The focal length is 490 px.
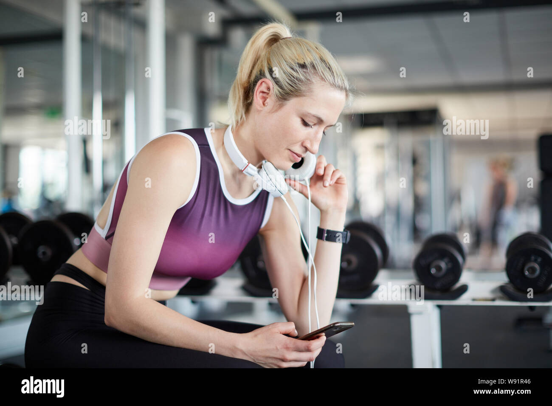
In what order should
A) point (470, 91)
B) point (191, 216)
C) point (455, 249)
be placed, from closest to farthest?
point (191, 216)
point (455, 249)
point (470, 91)

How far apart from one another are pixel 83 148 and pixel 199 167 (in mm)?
2225

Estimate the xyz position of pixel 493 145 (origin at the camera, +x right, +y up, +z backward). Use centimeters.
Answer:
(591, 158, -1329)

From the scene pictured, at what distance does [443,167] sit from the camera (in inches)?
263

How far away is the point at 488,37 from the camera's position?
5.27 m

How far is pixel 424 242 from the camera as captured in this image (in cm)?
199

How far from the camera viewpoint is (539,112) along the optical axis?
9375mm

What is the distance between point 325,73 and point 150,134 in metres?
1.92

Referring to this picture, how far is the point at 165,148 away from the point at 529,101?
8908mm

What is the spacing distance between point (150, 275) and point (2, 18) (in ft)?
14.1

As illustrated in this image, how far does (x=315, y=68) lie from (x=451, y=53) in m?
5.49

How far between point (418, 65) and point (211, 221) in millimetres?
6063

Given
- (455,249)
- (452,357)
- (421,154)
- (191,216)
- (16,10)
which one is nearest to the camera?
(191,216)

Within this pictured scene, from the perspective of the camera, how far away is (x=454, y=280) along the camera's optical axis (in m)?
1.82

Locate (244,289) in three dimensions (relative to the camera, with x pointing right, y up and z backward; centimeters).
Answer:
(-13, -35, -199)

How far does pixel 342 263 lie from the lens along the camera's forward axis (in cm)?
190

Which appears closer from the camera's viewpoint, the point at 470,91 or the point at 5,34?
the point at 5,34

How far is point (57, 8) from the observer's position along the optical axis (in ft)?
14.7

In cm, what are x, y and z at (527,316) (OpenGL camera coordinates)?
(208, -94, -404)

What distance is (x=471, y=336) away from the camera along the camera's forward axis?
3279mm

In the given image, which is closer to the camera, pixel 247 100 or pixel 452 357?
pixel 247 100

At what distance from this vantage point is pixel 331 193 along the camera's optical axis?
1.22 meters

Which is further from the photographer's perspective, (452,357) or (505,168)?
(505,168)
